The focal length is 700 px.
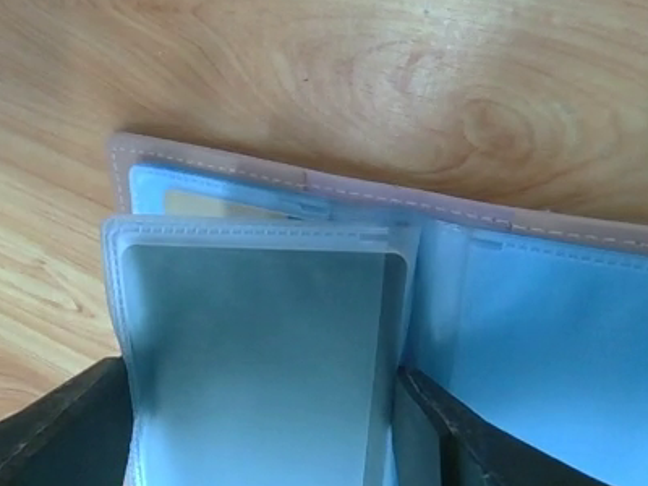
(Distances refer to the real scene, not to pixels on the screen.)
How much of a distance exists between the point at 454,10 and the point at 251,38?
0.143 ft

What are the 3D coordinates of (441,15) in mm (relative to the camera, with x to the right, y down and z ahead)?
(21, -42, 132)

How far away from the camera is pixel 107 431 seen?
121mm

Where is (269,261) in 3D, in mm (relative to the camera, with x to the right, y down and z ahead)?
(-10, 4, 131)

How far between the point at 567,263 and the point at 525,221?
0.012 meters

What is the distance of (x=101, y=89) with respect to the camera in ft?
0.564

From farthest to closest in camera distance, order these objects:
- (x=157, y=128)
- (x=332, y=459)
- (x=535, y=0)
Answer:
(x=157, y=128) → (x=332, y=459) → (x=535, y=0)

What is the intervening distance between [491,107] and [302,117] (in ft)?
0.131

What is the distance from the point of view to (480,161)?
138mm

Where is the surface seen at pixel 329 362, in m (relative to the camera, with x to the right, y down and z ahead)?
(0.001, 0.024, 0.139)

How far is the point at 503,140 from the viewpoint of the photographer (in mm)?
135

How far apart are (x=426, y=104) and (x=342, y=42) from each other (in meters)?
0.021

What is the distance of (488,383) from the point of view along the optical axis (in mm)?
141

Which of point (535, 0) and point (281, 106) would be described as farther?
point (281, 106)

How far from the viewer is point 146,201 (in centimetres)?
17.1

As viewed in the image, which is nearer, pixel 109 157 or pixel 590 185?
pixel 590 185

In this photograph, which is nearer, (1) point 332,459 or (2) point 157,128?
(1) point 332,459

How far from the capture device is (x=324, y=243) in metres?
0.130

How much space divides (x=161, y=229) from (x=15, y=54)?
0.280 feet

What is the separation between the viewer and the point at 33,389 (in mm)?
229

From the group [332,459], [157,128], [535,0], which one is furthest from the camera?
[157,128]

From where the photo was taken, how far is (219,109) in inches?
6.28
